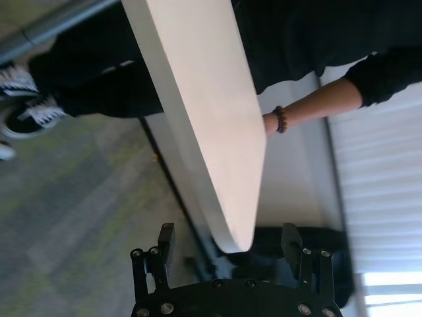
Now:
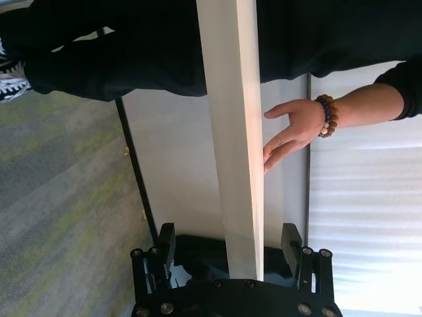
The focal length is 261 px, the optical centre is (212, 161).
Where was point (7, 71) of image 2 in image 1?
[40, 103]
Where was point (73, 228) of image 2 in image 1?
[119, 232]
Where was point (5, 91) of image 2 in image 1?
[42, 120]
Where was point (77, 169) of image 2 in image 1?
[113, 180]
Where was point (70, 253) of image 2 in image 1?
[120, 255]
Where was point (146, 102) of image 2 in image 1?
hidden
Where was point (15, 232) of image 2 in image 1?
[71, 240]
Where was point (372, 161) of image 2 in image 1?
[398, 122]
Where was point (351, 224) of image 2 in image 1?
[389, 191]
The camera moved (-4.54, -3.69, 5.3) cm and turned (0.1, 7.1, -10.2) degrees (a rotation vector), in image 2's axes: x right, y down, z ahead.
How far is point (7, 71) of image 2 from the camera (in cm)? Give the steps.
Match in image 1: (40, 103)
Lens distortion: small
Without the rotation = (40, 103) rotated by (-0.1, -7.1, 10.2) degrees = (4, 63)
Parallax in y = 63 - 71 = -8 px, too small to triangulate
Depth by eye: about 67.4 cm
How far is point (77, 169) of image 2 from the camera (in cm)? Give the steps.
Match in image 1: (113, 180)
Lens distortion: small
Without the rotation = (113, 180) rotated by (-0.1, -7.1, 10.2) degrees = (72, 160)
Parallax in y = 160 - 169 = -9 px, too small to triangulate
Depth by eye: about 101.3 cm
